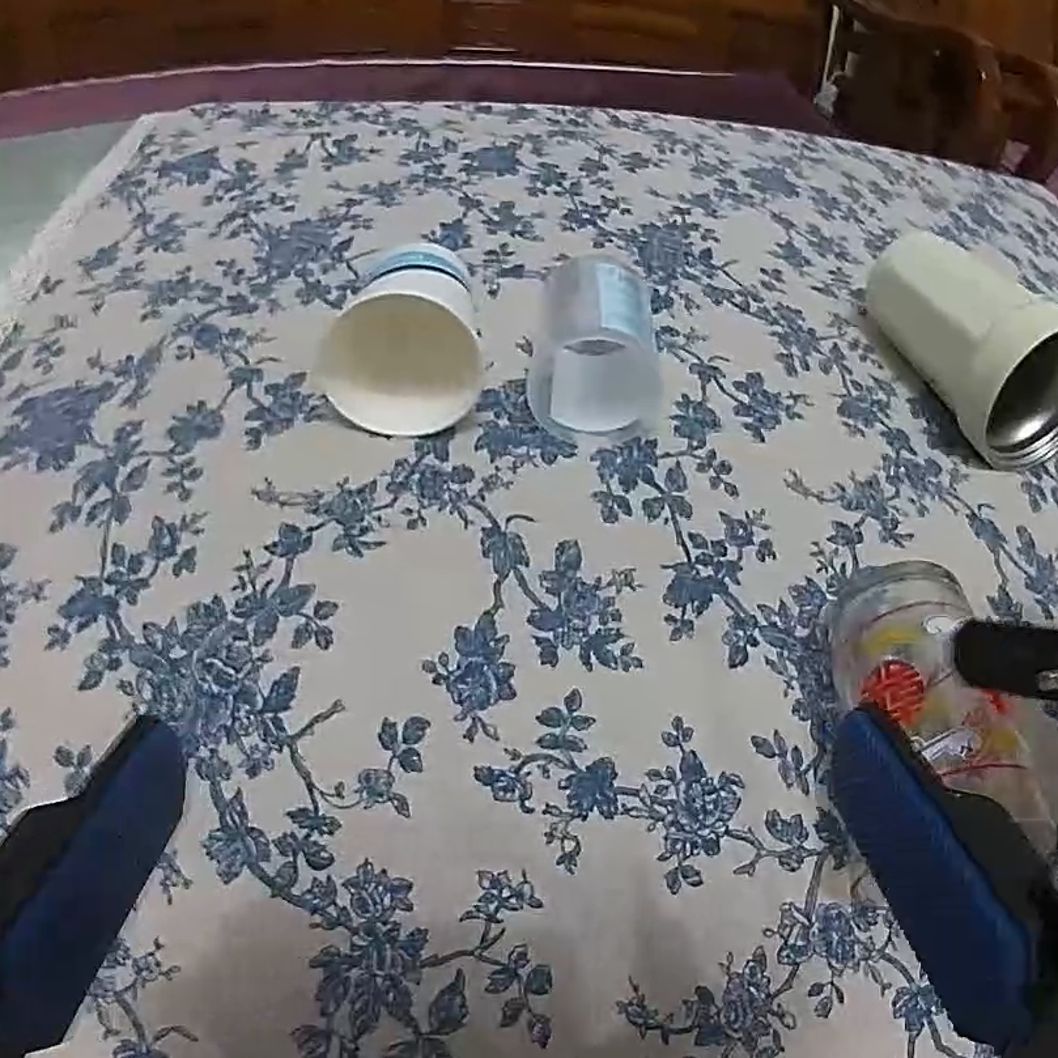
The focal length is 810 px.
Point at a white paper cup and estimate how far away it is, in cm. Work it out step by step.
Position in the image: (403, 360)
Edges: (340, 314), (483, 370)
Size in the image = sqrt((483 - 340)**2 + (370 - 314)**2) = 154 px
Real size ~ 6.5 cm
Distance = focal length * real size / size in the image = 810 * 6.5 / 154 = 34.2 cm
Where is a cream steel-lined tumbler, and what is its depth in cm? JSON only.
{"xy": [991, 360], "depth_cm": 33.5}
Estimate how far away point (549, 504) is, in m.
0.333
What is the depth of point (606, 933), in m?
0.211
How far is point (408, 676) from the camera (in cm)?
27.0
